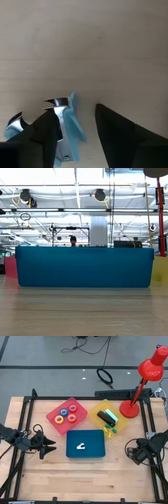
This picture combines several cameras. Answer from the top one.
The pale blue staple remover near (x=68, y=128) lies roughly 1.4 cm from the fingertips.
